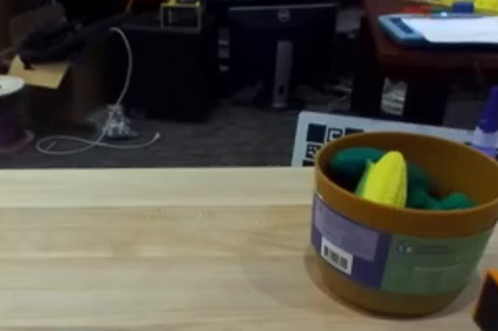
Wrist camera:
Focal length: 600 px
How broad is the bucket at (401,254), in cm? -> around 12.3cm
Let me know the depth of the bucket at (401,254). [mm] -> around 416mm
